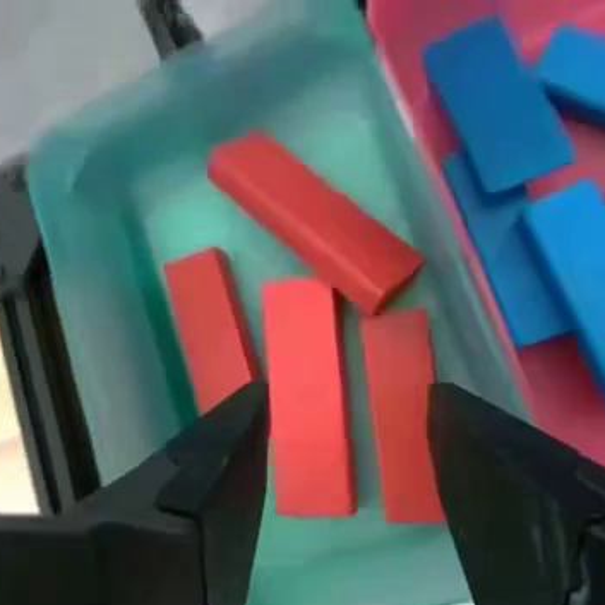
To drag the red block located at (357,256) across to the blue block located at (506,120), does it go up or down in the image?
Answer: Up
To put the red block located at (357,256) where the blue block located at (506,120) is, should it go right or left in the photo?
Answer: Right
Is the measured width of the blue block located at (506,120) below 10 millimetres? True or false?
Answer: False
In this gripper camera view, is the red block located at (357,256) narrow enough to fit between fingers that open to 49 millimetres? True or false?
Answer: True
